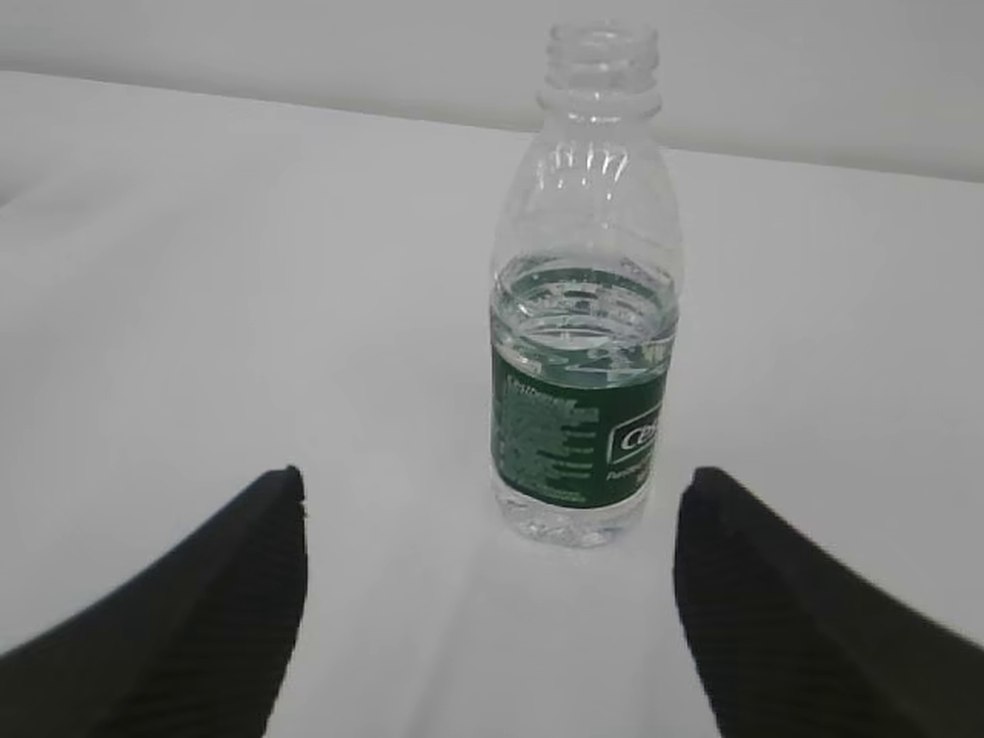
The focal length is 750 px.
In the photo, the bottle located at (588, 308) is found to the right of the gripper.
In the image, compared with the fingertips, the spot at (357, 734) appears lower.
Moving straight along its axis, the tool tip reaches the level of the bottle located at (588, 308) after 11cm.
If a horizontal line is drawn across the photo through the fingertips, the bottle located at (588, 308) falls above it.
